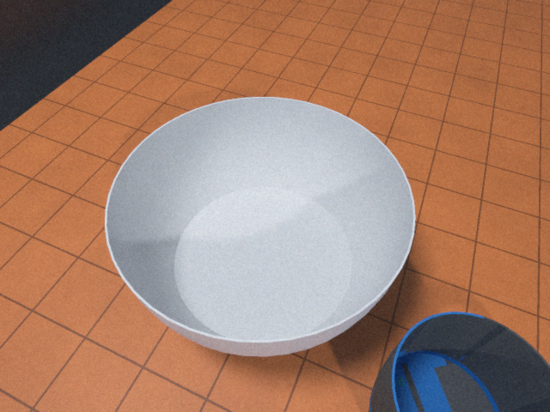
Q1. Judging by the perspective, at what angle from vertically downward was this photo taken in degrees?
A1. 37°

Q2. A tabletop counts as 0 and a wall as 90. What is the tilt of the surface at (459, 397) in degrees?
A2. 0°

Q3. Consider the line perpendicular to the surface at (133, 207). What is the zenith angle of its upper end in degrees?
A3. 80°

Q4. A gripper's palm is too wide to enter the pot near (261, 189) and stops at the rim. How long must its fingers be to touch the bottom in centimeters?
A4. 8 centimeters

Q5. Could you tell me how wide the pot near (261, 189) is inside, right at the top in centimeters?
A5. 18 centimeters

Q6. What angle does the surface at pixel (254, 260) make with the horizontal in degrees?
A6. 0°

